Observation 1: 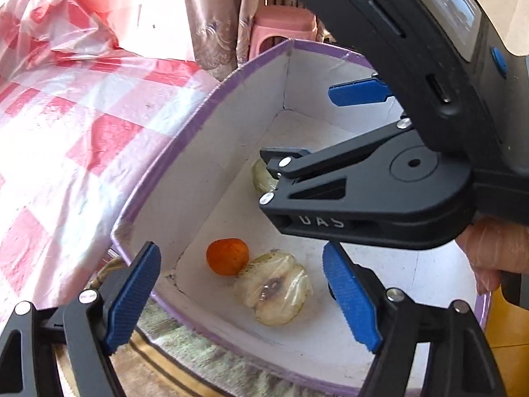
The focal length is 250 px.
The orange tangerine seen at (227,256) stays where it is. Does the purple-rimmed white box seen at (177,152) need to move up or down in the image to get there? down
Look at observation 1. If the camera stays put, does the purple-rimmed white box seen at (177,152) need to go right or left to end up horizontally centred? right
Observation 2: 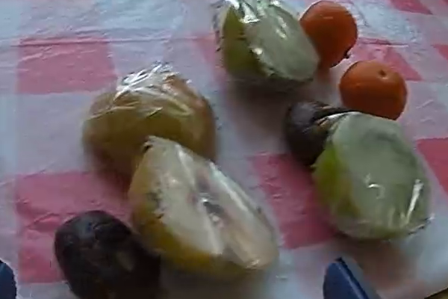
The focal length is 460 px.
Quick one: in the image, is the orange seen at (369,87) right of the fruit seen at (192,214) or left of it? right
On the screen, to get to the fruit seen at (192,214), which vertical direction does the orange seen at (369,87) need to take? down
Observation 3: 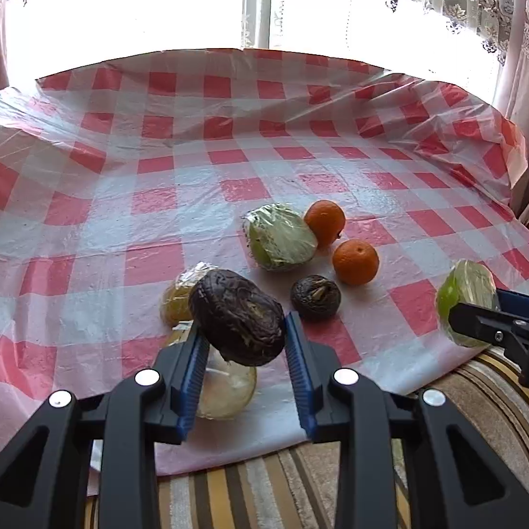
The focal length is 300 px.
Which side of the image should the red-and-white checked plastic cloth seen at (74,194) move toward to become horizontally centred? right
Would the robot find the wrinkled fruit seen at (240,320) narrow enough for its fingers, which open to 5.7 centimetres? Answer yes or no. Yes
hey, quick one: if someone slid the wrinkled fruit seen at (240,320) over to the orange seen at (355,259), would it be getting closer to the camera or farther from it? farther
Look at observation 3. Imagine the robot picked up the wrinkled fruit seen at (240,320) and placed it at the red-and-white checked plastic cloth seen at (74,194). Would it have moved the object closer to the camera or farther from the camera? farther
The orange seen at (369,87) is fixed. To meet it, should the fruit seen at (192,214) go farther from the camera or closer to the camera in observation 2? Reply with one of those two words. farther
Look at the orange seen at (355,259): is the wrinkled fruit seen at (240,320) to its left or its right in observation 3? left
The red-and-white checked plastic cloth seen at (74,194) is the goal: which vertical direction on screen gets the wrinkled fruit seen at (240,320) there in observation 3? up
